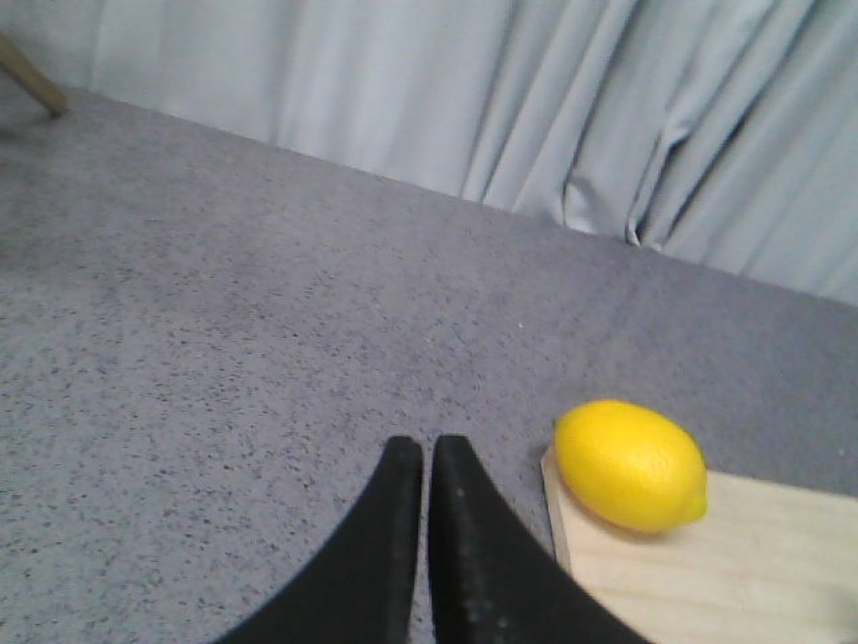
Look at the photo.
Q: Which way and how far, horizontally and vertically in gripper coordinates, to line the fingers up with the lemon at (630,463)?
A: 11.0 cm to the right and 13.6 cm down
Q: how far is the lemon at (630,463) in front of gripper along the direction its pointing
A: 20.2 cm
